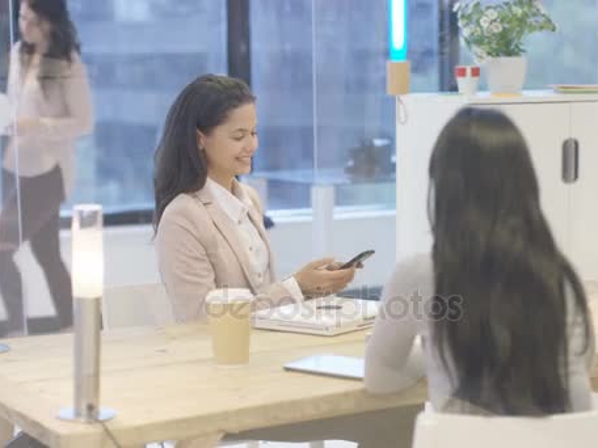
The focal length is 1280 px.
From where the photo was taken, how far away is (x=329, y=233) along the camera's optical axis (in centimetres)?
619

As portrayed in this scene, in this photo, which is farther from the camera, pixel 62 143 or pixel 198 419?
pixel 62 143

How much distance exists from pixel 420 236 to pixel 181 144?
5.32ft

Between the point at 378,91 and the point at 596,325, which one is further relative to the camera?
the point at 378,91

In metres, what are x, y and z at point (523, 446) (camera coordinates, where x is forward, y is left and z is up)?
(1.96, -0.34, -0.34)

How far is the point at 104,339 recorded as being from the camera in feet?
9.62

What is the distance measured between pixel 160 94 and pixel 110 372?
3.17 m

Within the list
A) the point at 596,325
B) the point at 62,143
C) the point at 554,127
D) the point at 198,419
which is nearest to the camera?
the point at 198,419

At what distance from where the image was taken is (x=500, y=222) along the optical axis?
212cm

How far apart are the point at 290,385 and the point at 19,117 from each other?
10.4 ft

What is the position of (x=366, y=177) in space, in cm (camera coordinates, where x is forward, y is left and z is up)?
(627, -33, 23)

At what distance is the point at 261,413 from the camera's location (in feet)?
7.63

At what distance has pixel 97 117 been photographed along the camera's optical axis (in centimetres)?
552

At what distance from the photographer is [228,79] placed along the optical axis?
3.44 m

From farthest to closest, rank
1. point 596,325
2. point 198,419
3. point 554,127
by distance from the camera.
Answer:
point 554,127
point 596,325
point 198,419

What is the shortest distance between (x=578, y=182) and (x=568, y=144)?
0.15m

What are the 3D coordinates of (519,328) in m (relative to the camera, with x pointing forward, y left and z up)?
(2.13, -0.37, -0.17)

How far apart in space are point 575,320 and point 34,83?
355cm

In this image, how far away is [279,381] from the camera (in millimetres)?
2498

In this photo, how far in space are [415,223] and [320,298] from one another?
162 centimetres

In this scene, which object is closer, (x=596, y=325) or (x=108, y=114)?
(x=596, y=325)

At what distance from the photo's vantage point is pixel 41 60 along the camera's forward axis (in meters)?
5.31

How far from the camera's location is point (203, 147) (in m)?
3.44
